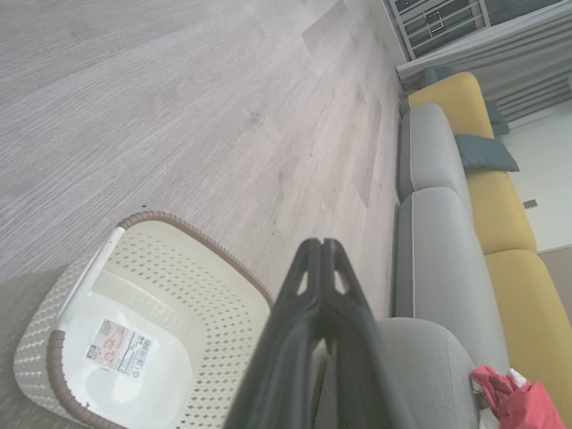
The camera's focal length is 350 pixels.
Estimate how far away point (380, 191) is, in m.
1.893
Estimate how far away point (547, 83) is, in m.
3.936
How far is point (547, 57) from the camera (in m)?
3.796
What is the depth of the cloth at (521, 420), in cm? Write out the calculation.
True span ≈ 14.7 cm
Opposite edges: (479, 426), (557, 415)
Span in the image = √((557 - 479)² + (426 - 415)²) = 79 px
Depth = focal length · true span / span in the image = 350 · 14.7 / 79 = 65.1 cm
